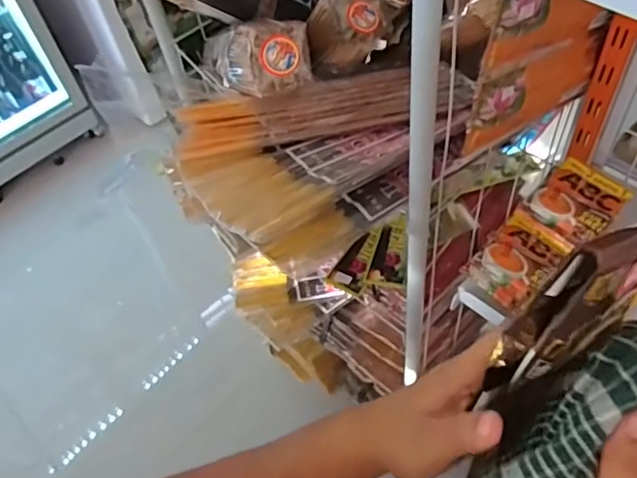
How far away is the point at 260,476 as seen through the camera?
14.82 inches

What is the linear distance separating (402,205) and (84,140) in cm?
182.5

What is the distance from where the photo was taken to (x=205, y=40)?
0.81m

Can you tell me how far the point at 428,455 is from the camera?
1.013 feet

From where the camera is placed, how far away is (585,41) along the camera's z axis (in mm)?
598

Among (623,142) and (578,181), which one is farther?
(623,142)

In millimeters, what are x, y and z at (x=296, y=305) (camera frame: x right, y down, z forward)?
(-35, 113, 1003)

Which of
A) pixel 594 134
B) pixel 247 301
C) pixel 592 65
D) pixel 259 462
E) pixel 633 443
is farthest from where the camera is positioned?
pixel 247 301

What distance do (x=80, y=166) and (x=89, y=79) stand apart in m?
0.32

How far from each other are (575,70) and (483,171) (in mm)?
237

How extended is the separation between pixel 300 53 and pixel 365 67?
0.15m

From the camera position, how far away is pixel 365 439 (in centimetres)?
35.8

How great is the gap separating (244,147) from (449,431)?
0.41 metres

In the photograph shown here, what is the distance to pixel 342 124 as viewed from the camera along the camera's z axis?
631 millimetres

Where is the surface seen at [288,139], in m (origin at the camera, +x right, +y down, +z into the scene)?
(-0.030, -0.110, 0.616)

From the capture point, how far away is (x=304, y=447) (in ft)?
1.23

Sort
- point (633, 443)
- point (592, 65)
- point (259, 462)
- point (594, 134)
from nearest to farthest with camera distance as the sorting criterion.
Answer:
point (633, 443) < point (259, 462) < point (592, 65) < point (594, 134)

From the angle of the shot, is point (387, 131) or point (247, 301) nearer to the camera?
point (387, 131)

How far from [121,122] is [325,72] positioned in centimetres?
168.5

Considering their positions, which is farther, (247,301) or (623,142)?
(247,301)

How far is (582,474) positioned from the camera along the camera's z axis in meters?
0.26

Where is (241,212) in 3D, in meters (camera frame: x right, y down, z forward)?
(-0.069, -0.026, 0.538)

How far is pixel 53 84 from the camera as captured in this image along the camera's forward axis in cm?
200.6
